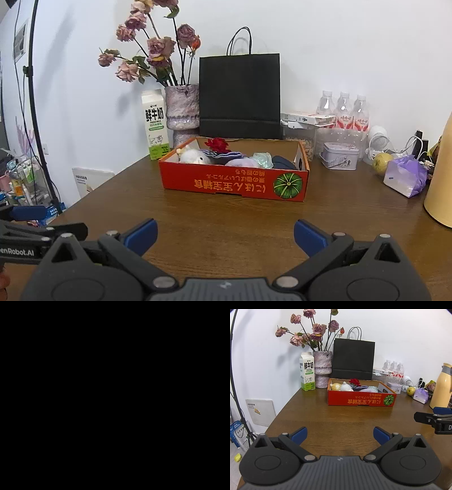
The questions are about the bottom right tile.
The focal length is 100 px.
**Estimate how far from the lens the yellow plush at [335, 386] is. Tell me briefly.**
It's roughly 499 millimetres from the lens.

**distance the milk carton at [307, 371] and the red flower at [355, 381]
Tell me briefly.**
Best guess: 294 millimetres.

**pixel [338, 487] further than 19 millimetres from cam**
Yes

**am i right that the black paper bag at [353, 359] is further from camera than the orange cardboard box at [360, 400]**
Yes

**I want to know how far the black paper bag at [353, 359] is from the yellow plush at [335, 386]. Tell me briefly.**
About 239 millimetres.

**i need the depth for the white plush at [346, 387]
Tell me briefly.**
Around 435 millimetres.

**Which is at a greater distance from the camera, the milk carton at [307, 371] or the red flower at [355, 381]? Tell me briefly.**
I think the milk carton.

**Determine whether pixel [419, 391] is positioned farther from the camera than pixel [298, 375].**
No

